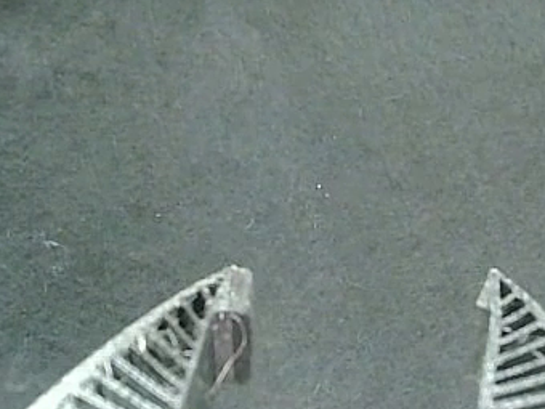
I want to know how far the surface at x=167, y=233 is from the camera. Approx. 10.1 inches
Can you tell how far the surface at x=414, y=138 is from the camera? Approx. 11.1 inches
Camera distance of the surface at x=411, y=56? Approx. 11.6 inches
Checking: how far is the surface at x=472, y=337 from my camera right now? Approx. 10.2 inches
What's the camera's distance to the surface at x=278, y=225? Approx. 10.3 inches
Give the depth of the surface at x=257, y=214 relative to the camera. Approx. 10.4 inches
